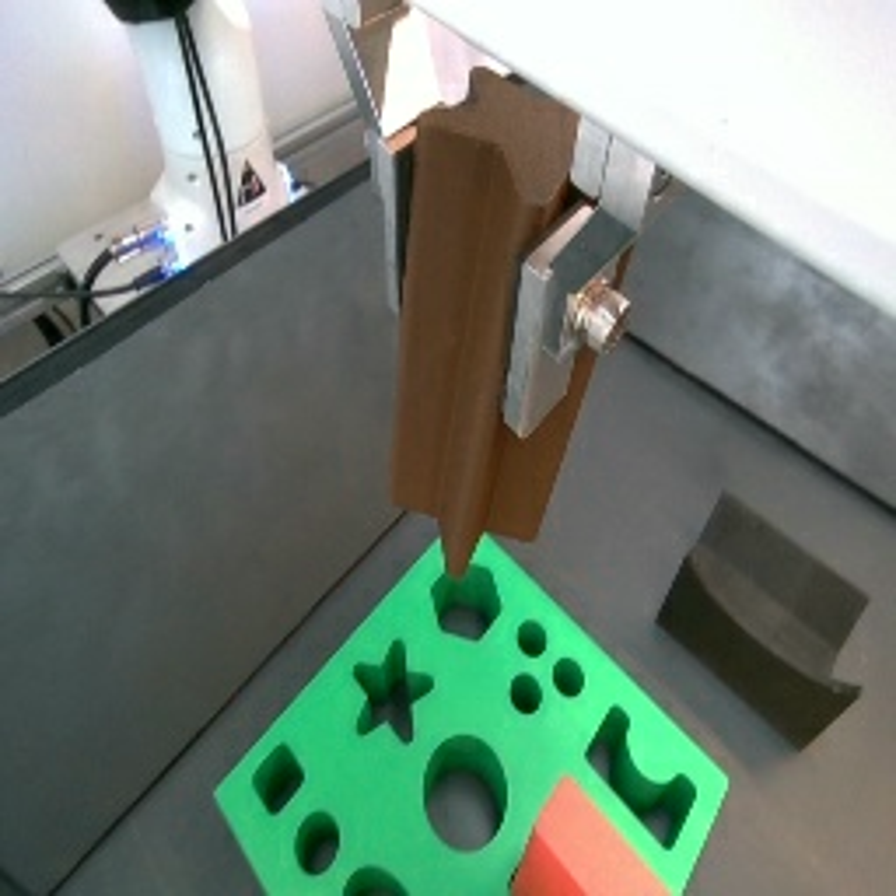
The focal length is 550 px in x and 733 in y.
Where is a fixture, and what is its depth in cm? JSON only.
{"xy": [761, 603], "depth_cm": 45.3}
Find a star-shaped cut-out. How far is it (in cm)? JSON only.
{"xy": [386, 687], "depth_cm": 40.4}
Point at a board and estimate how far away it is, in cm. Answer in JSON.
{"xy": [474, 754], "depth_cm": 36.9}
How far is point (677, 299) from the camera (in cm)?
60.1
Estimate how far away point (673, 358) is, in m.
0.599
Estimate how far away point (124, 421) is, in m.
0.377
